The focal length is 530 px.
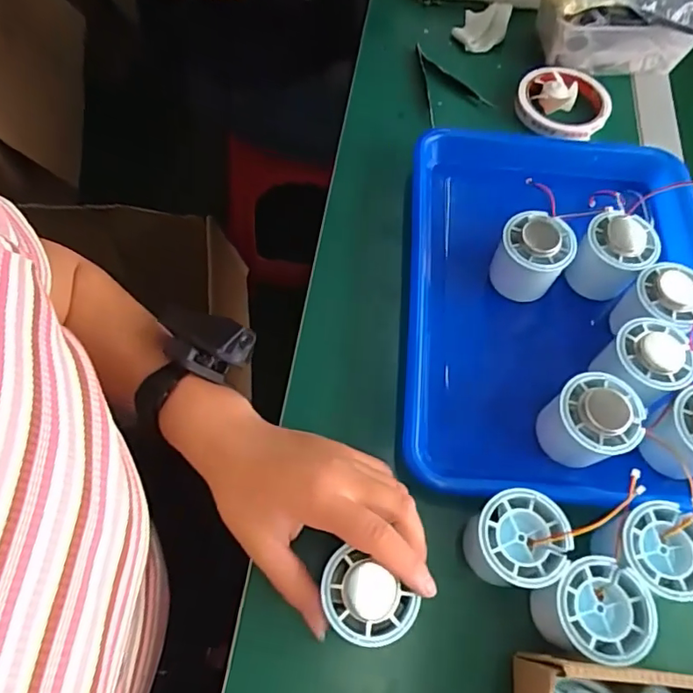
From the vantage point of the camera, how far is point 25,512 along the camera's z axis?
22.1 cm

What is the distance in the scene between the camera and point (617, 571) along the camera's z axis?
0.312m

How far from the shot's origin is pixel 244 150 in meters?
1.020

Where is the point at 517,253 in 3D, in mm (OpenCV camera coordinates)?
(130, -71, 403)

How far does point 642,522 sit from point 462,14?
0.553 metres

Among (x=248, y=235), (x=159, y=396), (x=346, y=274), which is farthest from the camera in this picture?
(x=248, y=235)

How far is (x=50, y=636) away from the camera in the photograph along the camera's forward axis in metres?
0.220

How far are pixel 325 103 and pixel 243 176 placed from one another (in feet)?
1.044

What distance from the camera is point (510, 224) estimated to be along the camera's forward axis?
410mm

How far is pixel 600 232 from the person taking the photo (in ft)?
1.365

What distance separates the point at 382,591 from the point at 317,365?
2.246ft

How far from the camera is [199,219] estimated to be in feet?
2.826

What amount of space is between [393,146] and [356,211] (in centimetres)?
15.6

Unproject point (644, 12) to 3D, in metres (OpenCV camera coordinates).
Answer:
(0.275, -0.308, 0.492)

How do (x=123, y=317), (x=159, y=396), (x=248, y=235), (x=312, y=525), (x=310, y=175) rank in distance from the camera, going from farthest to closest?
(x=248, y=235) > (x=310, y=175) > (x=123, y=317) > (x=159, y=396) > (x=312, y=525)

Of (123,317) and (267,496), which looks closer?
(267,496)

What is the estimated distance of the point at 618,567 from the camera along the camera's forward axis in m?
0.312

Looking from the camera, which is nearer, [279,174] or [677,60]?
[677,60]

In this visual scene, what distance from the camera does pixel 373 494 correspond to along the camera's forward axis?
0.314m

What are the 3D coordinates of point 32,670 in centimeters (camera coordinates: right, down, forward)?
(-12.4, 12.8, 21.0)

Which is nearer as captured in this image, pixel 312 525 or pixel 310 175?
pixel 312 525

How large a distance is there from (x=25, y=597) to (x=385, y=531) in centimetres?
17.1

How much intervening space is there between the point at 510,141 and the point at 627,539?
1.142 ft
